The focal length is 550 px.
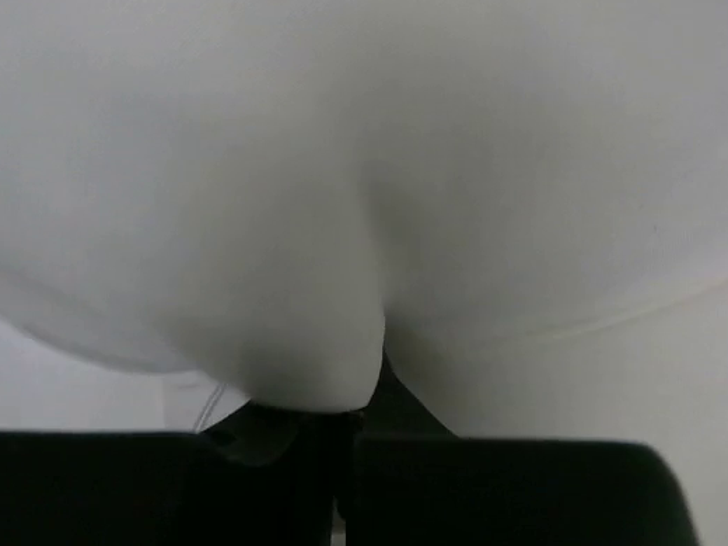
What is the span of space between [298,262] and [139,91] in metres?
0.06

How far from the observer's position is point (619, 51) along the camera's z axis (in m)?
0.13

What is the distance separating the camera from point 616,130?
0.13 meters

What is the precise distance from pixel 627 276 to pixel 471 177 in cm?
4.6

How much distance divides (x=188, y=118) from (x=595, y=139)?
0.10m

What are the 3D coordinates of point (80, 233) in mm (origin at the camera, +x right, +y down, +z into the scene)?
(-76, -11, 147)

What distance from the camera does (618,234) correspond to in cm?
13.3

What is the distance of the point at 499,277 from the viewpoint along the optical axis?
138 mm

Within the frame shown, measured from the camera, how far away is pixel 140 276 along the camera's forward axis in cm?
14.6

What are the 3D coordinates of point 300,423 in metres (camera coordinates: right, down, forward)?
(-0.010, 0.023, 0.084)

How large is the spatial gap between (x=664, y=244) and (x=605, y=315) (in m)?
0.02

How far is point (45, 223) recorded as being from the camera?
0.483 feet

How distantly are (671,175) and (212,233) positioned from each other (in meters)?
0.11

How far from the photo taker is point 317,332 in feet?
0.45

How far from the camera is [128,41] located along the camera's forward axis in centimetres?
13.9

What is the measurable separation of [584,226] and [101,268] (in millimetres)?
125

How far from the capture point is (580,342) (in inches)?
5.51

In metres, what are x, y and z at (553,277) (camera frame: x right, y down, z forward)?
(0.047, 0.001, 0.136)
